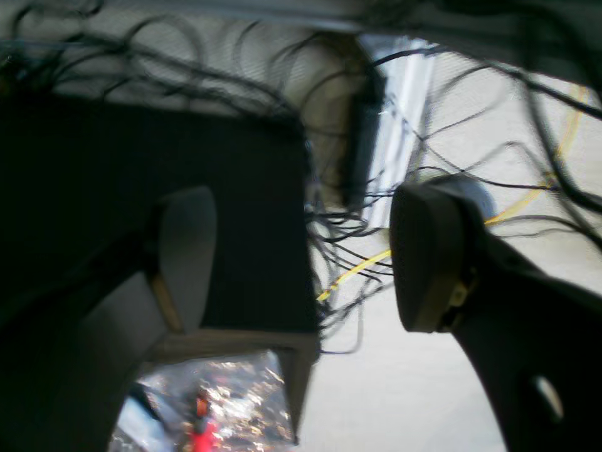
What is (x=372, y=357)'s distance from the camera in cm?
59.6

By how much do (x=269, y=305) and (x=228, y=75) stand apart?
31.5 cm

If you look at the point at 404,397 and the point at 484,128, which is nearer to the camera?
the point at 484,128

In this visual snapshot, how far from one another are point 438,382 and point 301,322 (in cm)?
55.2

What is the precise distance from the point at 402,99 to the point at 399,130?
3.9cm

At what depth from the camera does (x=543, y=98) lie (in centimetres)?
41.3

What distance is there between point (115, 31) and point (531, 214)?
59.8cm

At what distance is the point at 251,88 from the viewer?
16.41 inches

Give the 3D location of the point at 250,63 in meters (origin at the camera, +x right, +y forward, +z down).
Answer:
(-0.059, 0.405, -0.191)

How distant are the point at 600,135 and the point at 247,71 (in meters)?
0.464

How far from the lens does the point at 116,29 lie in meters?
0.391

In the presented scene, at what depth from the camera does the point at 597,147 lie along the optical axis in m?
0.442

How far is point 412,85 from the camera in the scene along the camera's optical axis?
0.415 metres

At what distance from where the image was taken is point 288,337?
0.191m

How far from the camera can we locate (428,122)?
1.429ft

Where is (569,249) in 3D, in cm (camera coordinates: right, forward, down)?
(42.5, 52.2, 3.7)

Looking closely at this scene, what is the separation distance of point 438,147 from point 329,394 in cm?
48.2

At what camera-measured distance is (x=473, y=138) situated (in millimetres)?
444

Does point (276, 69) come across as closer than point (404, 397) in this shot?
Yes

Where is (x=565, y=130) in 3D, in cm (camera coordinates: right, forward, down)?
(34.6, 43.2, -12.4)
